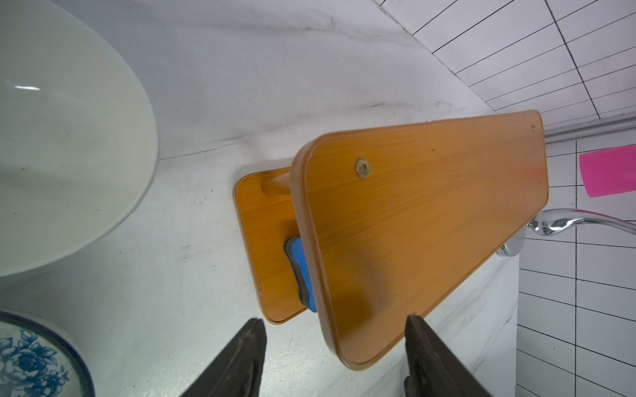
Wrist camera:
In the wrist camera image, pointing straight at the plain white bowl at (80, 139) requires the gripper to move up.
Relative to the end effector, the plain white bowl at (80, 139) falls on the left.
The camera is separated from the plain white bowl at (80, 139) by 14.7 centimetres.
